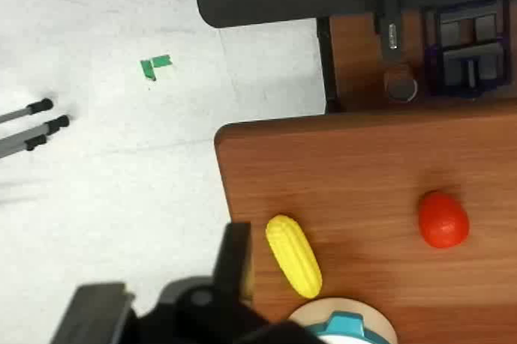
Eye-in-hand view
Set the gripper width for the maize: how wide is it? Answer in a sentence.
It's about 3.4 cm across.

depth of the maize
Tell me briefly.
Depth: 48.8 cm.

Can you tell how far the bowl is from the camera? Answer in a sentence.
I'd say 52.3 cm.

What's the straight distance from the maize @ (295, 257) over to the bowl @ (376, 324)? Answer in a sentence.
They're about 10.9 cm apart.

